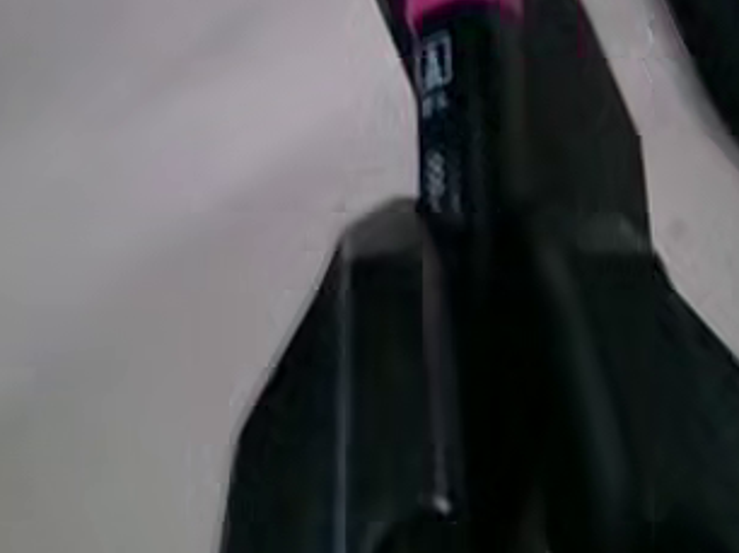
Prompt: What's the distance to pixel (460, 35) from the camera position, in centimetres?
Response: Approximately 9.9 cm

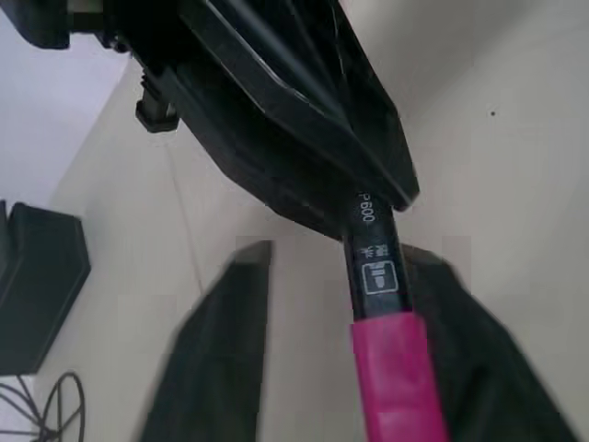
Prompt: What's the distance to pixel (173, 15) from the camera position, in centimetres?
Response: Approximately 7.6 cm

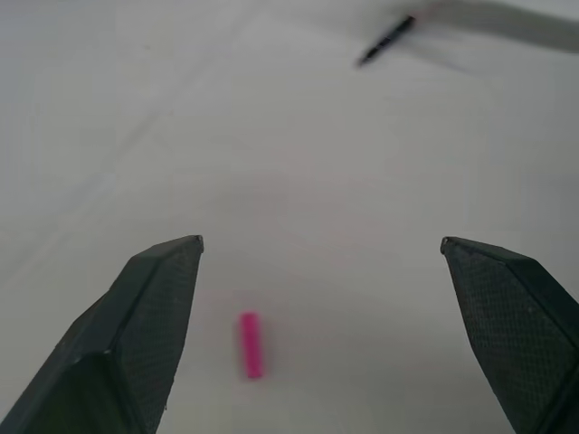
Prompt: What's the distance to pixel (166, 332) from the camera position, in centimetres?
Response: Approximately 7.5 cm

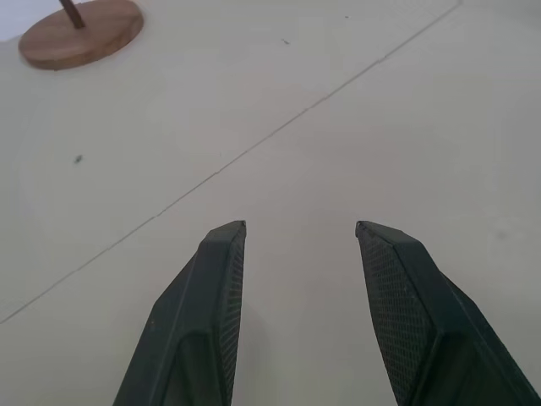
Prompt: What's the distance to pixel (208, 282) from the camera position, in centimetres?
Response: Approximately 6.7 cm

